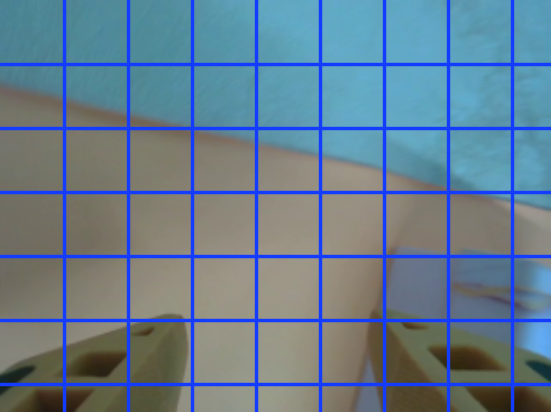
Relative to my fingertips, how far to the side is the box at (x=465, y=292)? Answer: 3.1 inches to the right.
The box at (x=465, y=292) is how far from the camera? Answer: About 5.5 inches.
